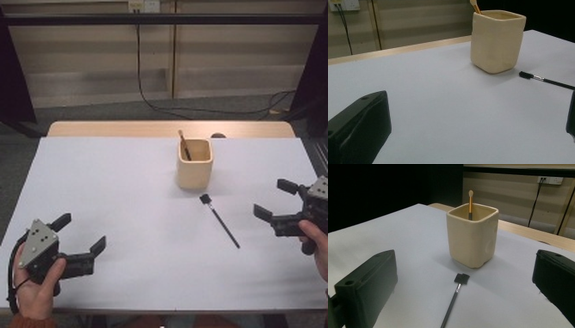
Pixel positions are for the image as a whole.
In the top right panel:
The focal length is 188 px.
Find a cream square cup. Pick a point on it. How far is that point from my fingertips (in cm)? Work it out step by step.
Where the fingertips would meet: at (475, 97), depth ≈ 11.4 cm
Cream square cup: at (497, 41), depth ≈ 33.9 cm
Ahead = object depth - fingertip depth = 33.9 - 11.4 = 22.5 cm
Right of the fingertips ≈ 5.8 cm
Down from the fingertips ≈ -8.7 cm
Total distance = √(ahead² + right² + down²) = √(22.5² + 5.8² + (-8.7)²) = 24.8 cm
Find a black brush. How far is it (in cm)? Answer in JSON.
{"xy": [552, 82], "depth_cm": 35.9}
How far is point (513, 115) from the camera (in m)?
0.275
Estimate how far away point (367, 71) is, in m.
0.369
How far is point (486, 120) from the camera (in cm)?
26.4
